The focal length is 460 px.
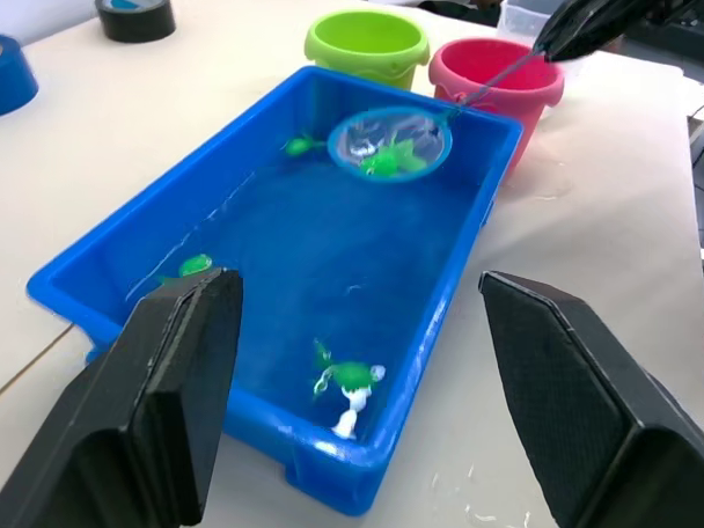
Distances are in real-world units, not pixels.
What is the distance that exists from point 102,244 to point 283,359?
0.386 ft

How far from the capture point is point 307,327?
0.280 metres

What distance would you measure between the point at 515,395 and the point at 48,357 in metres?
0.278

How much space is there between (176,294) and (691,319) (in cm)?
37.2

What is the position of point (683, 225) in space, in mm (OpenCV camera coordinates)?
(292, -34, 399)

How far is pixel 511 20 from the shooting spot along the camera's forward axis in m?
0.503

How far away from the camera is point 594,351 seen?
6.4 centimetres

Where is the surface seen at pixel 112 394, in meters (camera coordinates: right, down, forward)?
(-0.030, 0.016, 0.056)

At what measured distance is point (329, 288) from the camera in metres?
0.303

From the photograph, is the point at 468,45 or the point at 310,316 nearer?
the point at 310,316

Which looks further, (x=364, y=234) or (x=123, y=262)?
(x=364, y=234)

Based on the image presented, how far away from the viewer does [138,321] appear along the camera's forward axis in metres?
0.067

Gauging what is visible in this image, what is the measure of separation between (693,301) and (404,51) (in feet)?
1.002

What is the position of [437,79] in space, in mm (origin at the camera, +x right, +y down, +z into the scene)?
(73, -159, 391)

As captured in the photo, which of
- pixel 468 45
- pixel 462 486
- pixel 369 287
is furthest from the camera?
pixel 468 45

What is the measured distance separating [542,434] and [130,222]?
0.247 m

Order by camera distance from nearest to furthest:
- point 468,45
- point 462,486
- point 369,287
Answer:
point 462,486 → point 369,287 → point 468,45

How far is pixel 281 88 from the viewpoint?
1.199 feet

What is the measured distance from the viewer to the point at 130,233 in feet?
0.849

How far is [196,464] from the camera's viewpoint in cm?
6.4

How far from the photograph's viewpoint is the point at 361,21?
1.514ft

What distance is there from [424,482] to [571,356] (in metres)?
0.189

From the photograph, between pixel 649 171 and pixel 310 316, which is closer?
pixel 310 316
